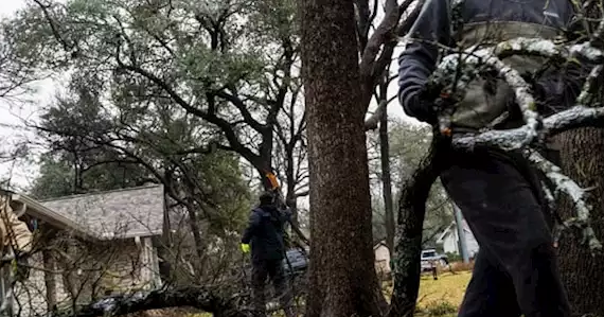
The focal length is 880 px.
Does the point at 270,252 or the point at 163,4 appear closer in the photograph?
the point at 270,252

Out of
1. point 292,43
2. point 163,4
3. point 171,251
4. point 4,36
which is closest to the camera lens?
point 171,251

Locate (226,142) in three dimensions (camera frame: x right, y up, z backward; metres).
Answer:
(-2.38, 0.51, -27.48)

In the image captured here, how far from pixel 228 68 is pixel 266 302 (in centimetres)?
1320

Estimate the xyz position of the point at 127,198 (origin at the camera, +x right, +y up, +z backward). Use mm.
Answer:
(-6048, -1390, -30386)

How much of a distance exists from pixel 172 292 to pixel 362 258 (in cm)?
263

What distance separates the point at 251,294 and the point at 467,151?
1.92 meters

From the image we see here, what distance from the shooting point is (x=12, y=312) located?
314 centimetres

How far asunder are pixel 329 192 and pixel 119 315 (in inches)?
112

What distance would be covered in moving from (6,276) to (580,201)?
2.88 metres

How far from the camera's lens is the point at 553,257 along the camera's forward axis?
3.28m

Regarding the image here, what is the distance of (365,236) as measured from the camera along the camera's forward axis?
587 cm

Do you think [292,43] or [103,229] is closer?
[292,43]

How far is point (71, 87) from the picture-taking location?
27392 millimetres

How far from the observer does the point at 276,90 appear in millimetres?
24283

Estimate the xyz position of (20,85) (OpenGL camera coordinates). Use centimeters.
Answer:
(-920, 240, -2852)

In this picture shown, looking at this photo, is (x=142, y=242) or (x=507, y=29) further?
(x=142, y=242)

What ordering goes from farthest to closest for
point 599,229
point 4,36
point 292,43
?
point 4,36 > point 292,43 > point 599,229

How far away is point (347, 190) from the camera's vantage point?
5.90 metres

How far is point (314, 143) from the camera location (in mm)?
6023

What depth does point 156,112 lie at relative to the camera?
89.5 ft

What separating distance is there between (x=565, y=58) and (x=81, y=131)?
2646cm

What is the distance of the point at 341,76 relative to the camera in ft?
19.7
